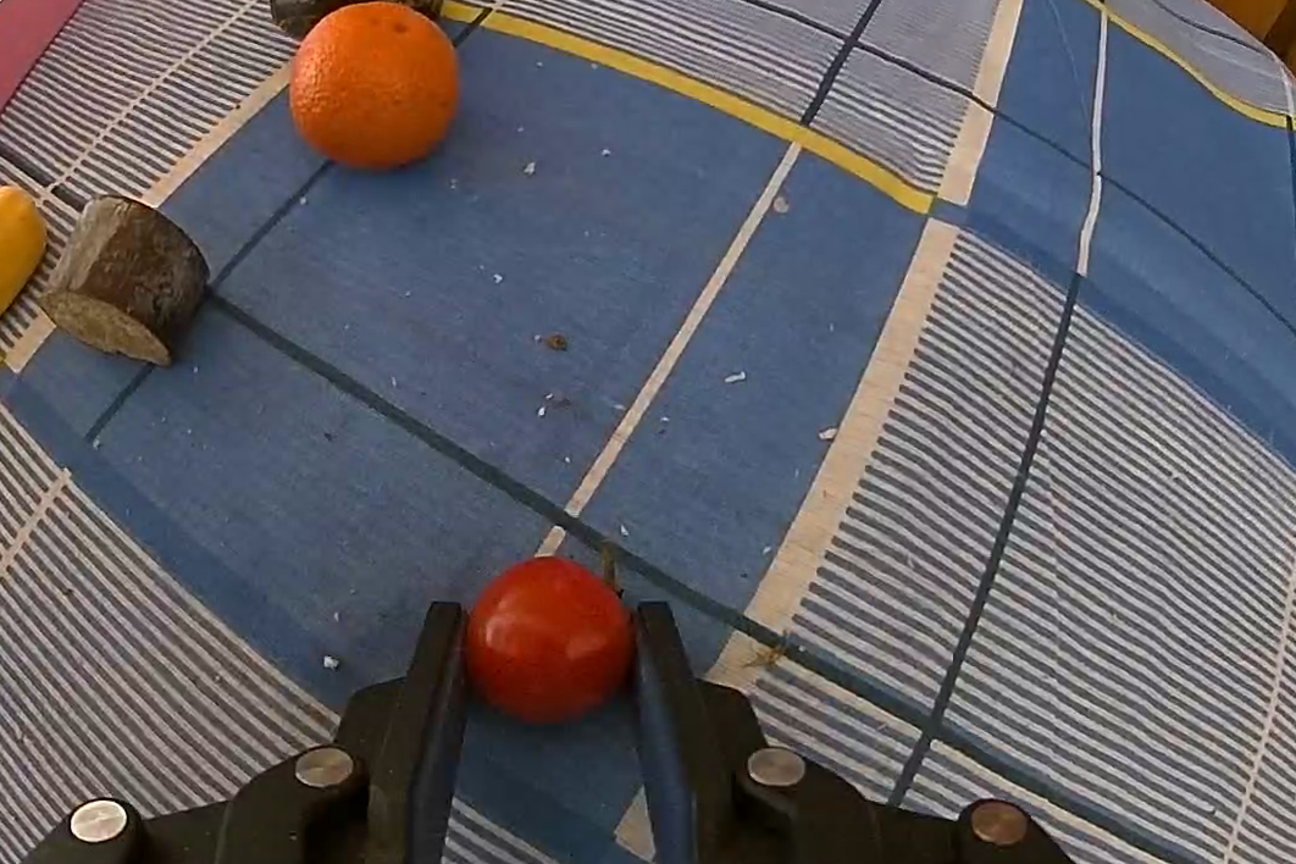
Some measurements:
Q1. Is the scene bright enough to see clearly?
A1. Yes, the scene is evenly lit and the objects are easy to see.

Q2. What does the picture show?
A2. A black gripper is around a shiny red tomato-like fruit on a blue checked cloth, with an orange, pieces of wood and a yellow object further away.

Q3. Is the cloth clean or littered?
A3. Littered

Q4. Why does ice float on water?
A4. Ice floats because it is less dense than liquid water.

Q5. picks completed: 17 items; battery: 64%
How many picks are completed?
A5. 17 items have been picked so far.

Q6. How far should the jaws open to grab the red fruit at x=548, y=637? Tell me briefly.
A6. To fit around the red fruit at x=548, y=637, the fingers should spread 1.0 inches.

